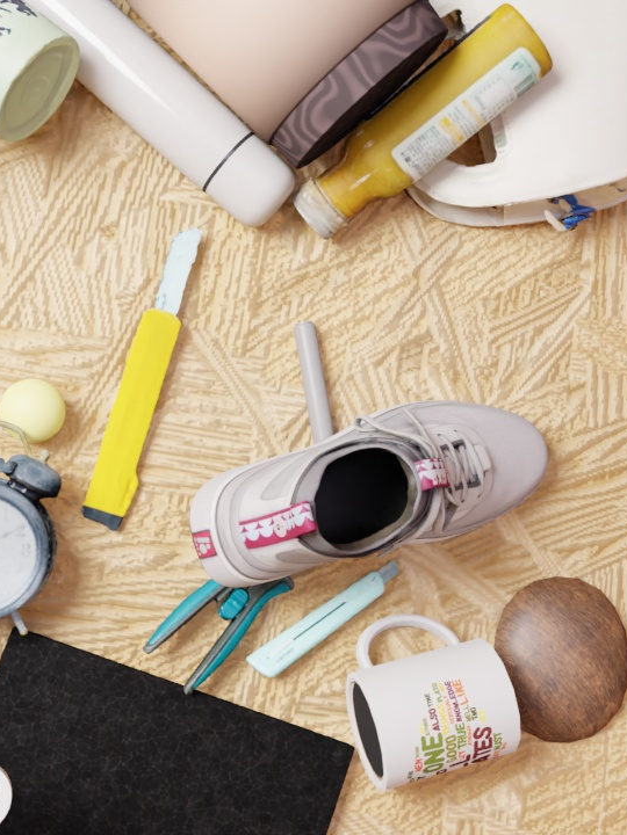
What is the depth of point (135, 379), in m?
0.68
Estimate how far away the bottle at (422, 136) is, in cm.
70.3
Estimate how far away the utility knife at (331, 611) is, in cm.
70.4
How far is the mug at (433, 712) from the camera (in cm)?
68.8
